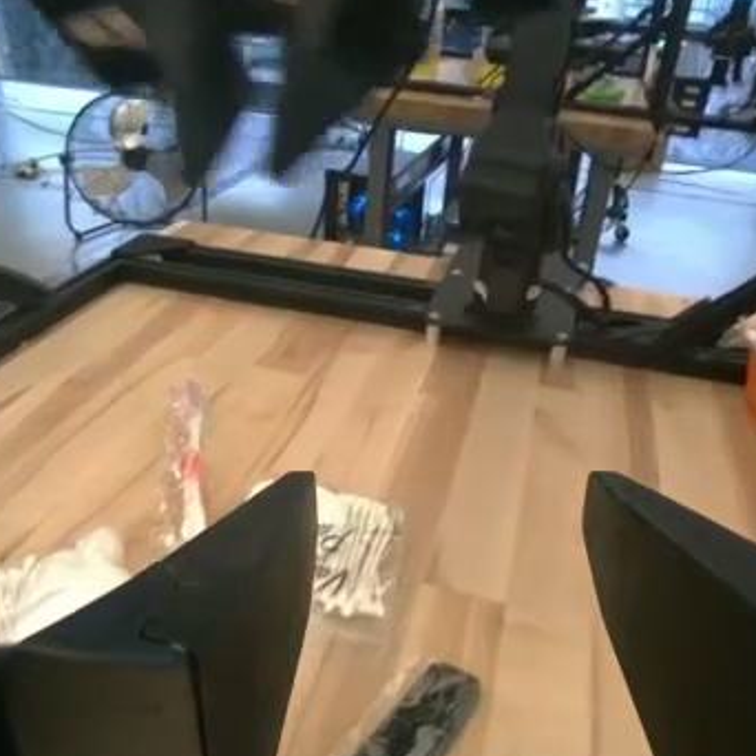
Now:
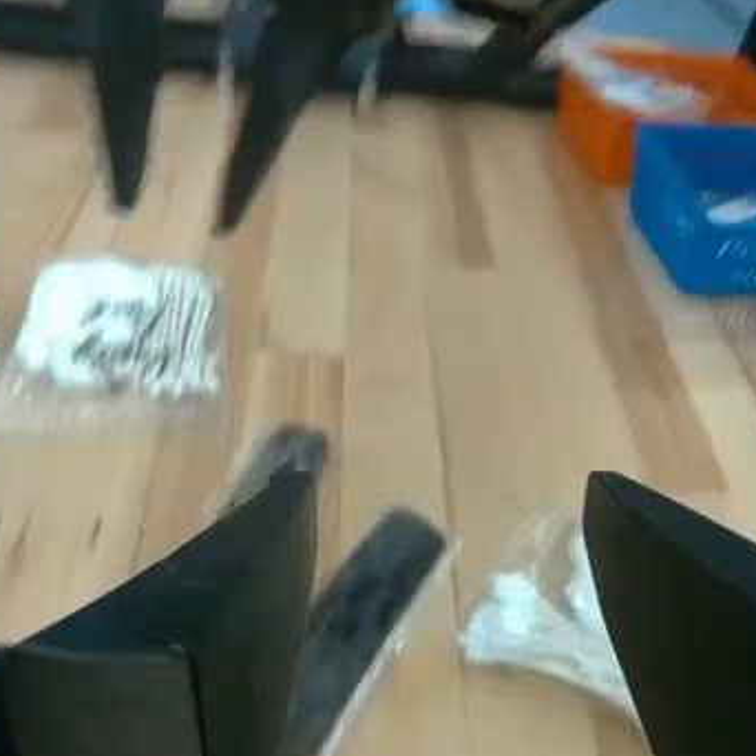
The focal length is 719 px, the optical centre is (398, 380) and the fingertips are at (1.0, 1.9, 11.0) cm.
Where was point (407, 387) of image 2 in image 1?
[564, 648]
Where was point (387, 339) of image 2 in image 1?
[549, 594]
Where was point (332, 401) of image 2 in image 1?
[489, 645]
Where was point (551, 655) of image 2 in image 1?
out of view
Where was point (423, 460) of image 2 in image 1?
[572, 736]
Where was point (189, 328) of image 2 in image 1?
[367, 552]
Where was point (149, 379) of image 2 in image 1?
[326, 593]
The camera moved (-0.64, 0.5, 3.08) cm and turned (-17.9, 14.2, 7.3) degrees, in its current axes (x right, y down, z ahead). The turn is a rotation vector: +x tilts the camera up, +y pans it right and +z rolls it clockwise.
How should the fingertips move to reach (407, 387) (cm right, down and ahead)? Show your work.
In image 1: (564, 648)
Lens distortion: small
Corrected for the turn = (564, 648) rotated by (17.9, -14.2, -7.3) degrees = (394, 398)
Parallax in x = 394 - 407 = -13 px
Pixels from centre = 394 - 398 = -4 px
Depth = (focal length * move right - pixels from centre * move ahead) / parallax = (719 * (-0.64) - (-4) * 3.08) / (-13) = (-460.16 - (-12.32)) / (-13) = -447.84 / (-13) = 34.4 cm
Right of the camera = (x - centre x) * depth / focal length = (407 - 398) * 34.4 / 719 = 0.4 cm
Down from the camera = (y - centre y) * depth / focal length = (387 - 380) * 34.4 / 719 = 0.3 cm
Offset = (right, down, depth) - fingertips = (0.4, 0.3, 34.4) - (1.0, 1.9, 11.0) = (-0.6, -1.6, 23.4) cm
Between the fingers? no
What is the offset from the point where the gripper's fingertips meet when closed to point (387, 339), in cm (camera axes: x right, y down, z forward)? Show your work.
In image 1: (549, 594)
Lens distortion: small, but there's too little parallax to triangulate reliably
Estimated depth: about 36.8 cm
Right of the camera = (x - centre x) * depth / focal length = (387 - 398) * 36.8 / 719 = -0.6 cm
Down from the camera = (y - centre y) * depth / focal length = (339 - 380) * 36.8 / 719 = -2.1 cm
Offset = (right, down, depth) - fingertips = (-0.6, -2.1, 36.8) - (1.0, 1.9, 11.0) = (-1.6, -4.0, 25.8) cm
Between the fingers? no
